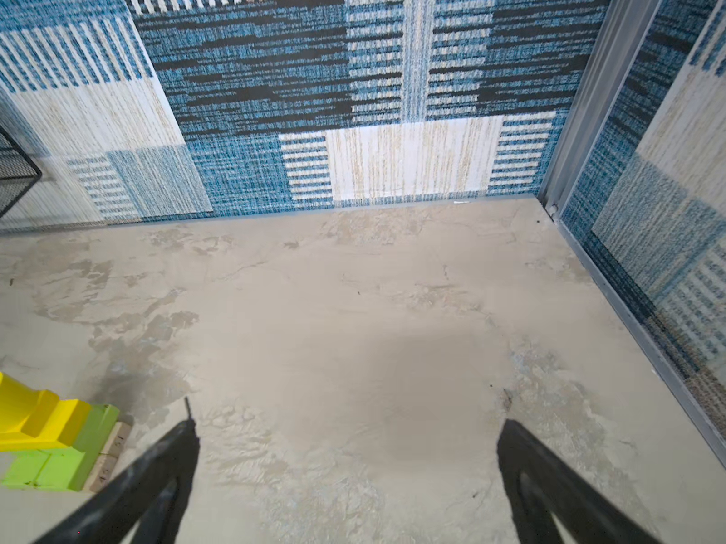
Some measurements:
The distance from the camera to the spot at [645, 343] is 361 mm.
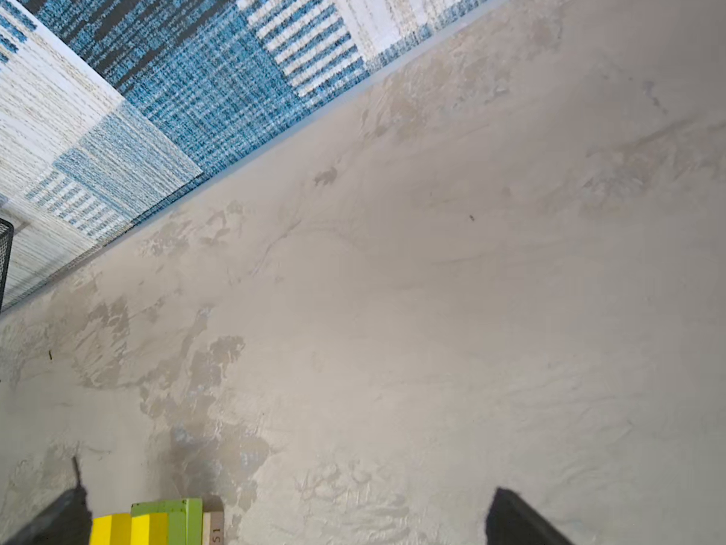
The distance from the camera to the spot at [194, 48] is 353 mm.
